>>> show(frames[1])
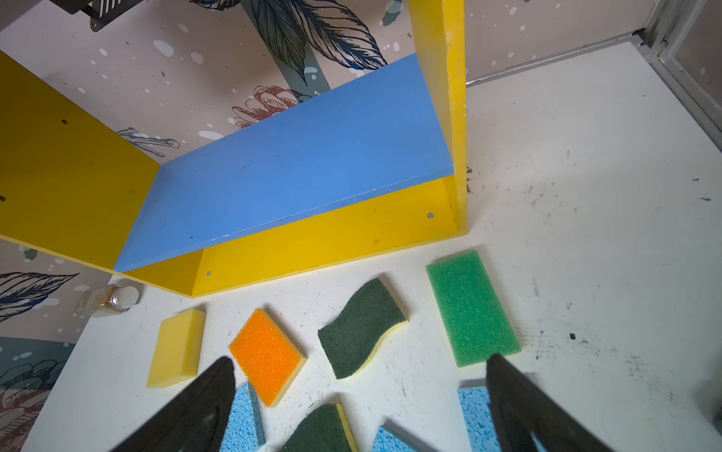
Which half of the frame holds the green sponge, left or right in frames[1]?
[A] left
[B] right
B
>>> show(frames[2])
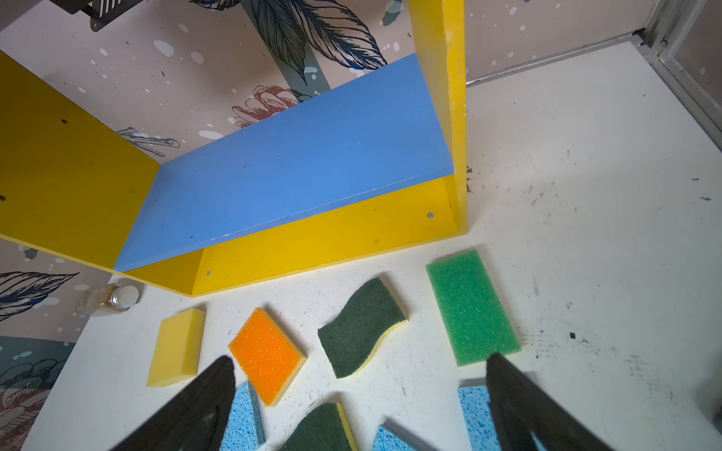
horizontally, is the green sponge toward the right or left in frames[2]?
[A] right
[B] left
A
